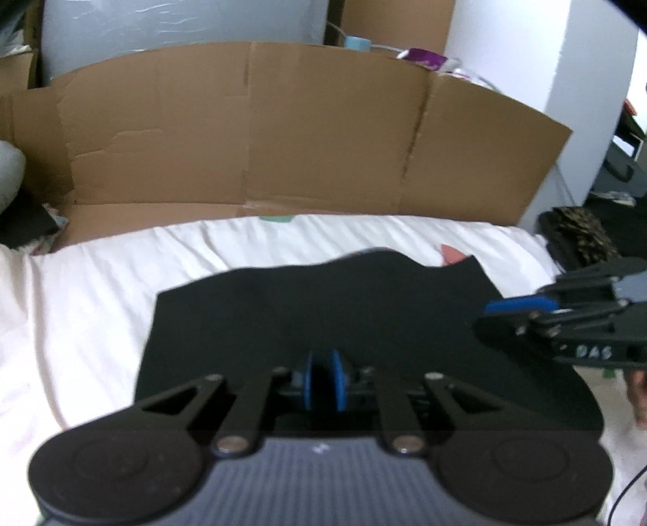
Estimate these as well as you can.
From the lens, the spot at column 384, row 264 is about 25.2 cm away.
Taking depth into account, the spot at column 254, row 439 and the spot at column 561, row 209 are 48.0 cm apart.
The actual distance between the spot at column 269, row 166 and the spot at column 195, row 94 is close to 13.8 cm.
